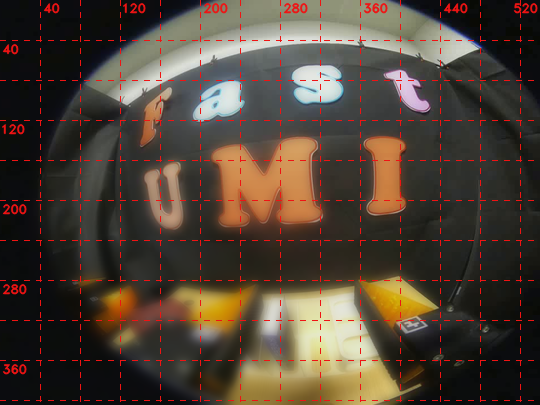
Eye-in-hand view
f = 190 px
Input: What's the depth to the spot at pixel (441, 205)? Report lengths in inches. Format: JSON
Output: {"result_in": 18.9}
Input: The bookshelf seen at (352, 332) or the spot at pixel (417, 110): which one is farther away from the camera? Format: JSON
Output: {"result": "spot at pixel (417, 110)"}
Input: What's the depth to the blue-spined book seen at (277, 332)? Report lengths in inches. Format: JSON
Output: {"result_in": 9.9}
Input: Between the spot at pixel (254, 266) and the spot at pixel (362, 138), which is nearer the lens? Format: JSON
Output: {"result": "spot at pixel (362, 138)"}
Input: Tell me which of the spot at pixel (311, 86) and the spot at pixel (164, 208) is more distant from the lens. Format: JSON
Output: {"result": "spot at pixel (164, 208)"}
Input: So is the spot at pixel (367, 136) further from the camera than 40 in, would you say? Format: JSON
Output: {"result": false}
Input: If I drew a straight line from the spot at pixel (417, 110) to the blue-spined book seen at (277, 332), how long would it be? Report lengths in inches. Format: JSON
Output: {"result_in": 35.1}
